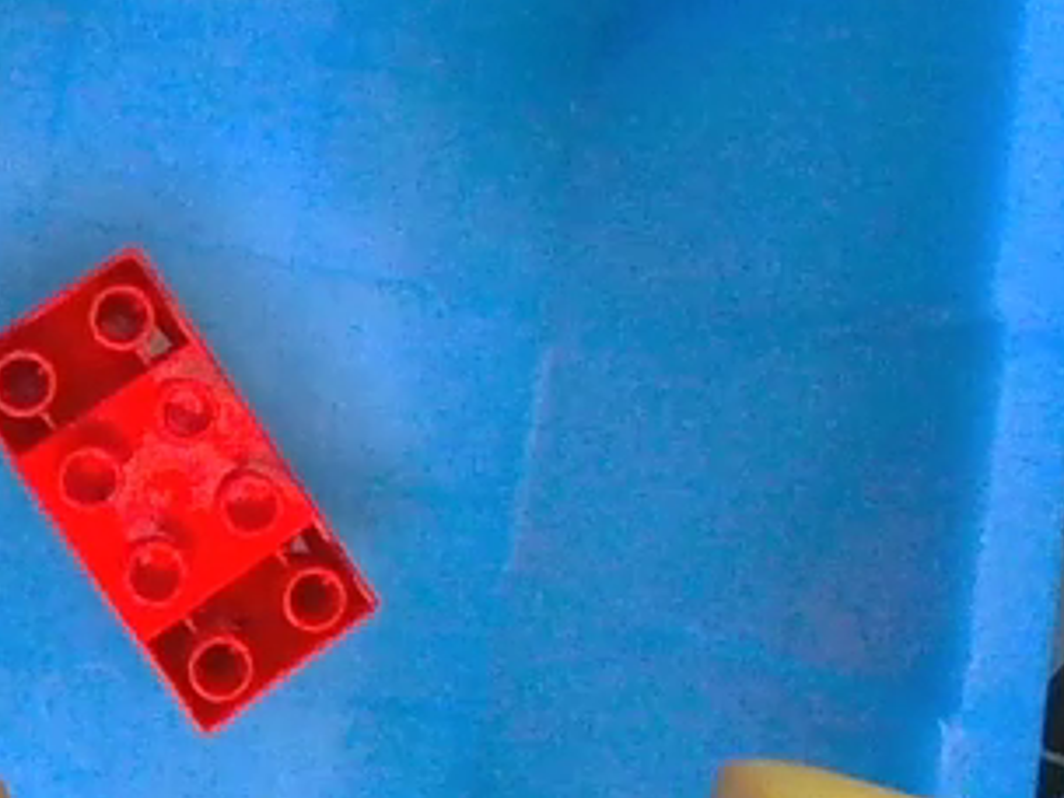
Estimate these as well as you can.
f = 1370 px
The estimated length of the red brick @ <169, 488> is 2.5in.
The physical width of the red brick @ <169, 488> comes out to 1.2in.
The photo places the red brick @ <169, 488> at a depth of 7.6in.
